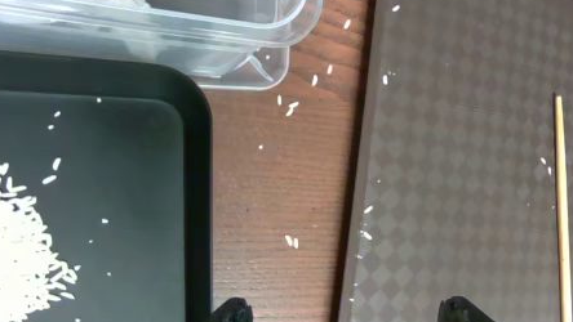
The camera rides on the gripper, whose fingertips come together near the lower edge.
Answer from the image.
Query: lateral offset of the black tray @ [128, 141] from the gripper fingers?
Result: Left 11.2 cm.
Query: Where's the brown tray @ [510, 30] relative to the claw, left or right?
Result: Right.
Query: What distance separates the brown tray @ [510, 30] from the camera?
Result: 33.4 cm.
